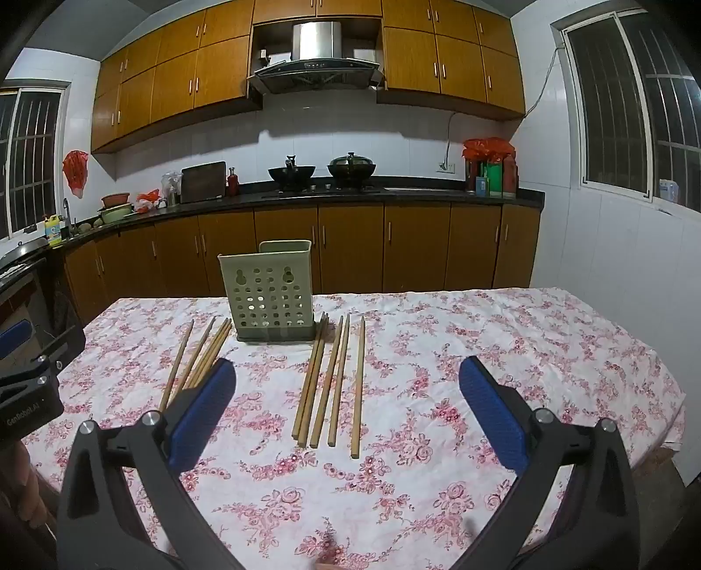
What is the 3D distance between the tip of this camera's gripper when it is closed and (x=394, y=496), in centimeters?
16.0

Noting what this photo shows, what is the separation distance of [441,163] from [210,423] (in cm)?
226.3

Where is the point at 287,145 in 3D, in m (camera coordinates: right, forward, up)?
(-0.473, 1.830, 1.075)

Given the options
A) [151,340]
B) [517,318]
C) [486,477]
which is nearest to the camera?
[486,477]

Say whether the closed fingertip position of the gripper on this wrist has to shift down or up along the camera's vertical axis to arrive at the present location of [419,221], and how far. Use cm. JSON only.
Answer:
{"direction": "up", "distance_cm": 42.1}

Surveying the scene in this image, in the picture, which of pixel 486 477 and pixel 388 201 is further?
pixel 388 201

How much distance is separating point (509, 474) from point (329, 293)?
5.050ft

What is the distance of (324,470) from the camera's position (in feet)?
0.681

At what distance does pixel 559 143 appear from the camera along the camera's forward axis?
1.178 meters

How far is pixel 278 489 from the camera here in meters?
0.184

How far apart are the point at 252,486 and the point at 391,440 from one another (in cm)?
14.5

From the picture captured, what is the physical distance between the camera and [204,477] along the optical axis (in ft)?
0.596

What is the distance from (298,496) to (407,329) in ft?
1.039

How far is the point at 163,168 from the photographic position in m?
1.789

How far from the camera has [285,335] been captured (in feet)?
1.339

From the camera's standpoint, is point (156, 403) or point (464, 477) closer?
point (464, 477)

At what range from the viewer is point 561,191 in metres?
1.271

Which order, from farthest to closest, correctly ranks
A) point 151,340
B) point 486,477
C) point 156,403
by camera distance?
point 151,340 > point 156,403 > point 486,477

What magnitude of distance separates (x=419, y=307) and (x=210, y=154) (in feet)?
6.967

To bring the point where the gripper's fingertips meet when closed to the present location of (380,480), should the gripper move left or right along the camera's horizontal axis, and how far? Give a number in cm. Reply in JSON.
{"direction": "right", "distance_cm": 2.7}

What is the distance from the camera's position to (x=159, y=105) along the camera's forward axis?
1.273 metres

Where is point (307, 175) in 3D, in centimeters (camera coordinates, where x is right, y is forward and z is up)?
(-26.9, 163.3, 72.0)

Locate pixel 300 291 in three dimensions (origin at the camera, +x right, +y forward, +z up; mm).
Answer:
(-69, 382, -7)

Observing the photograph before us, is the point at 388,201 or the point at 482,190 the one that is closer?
the point at 388,201

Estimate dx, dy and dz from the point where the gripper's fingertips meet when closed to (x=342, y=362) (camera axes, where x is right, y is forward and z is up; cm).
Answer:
(-1.0, 22.6, -6.7)

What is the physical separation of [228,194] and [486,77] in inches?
85.55

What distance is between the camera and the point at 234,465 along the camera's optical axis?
7.95 inches
